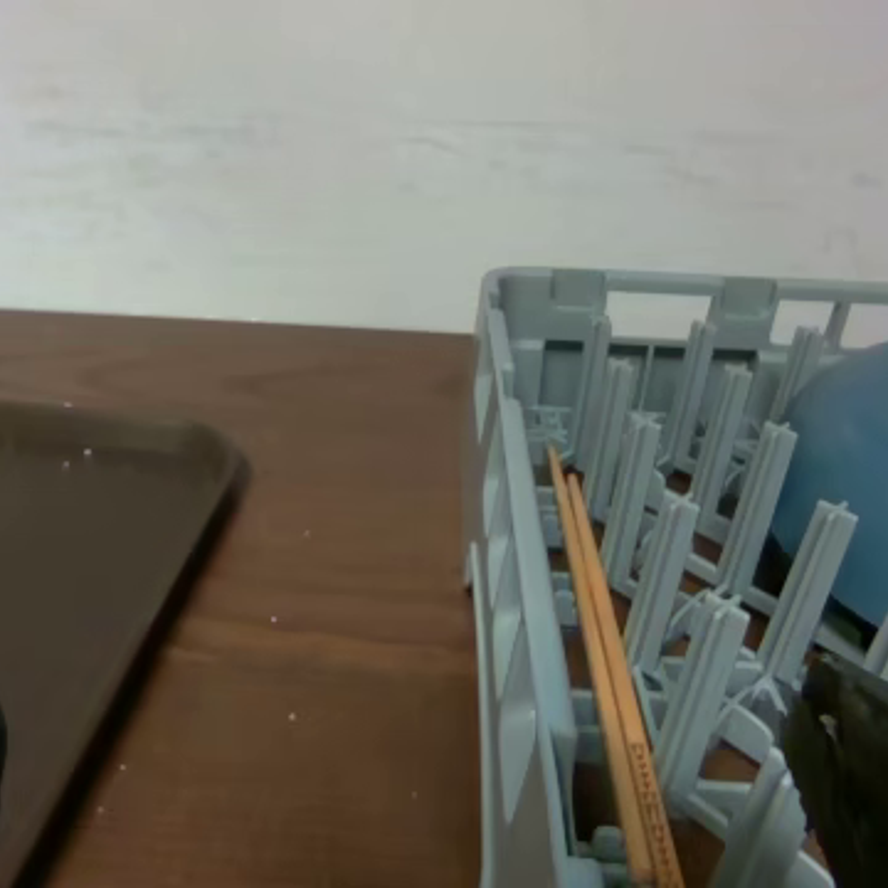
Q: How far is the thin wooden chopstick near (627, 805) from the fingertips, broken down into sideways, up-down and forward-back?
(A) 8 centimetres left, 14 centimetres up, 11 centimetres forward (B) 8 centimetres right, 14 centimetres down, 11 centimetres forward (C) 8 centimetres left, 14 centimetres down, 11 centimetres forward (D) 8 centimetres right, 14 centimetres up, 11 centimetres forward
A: B
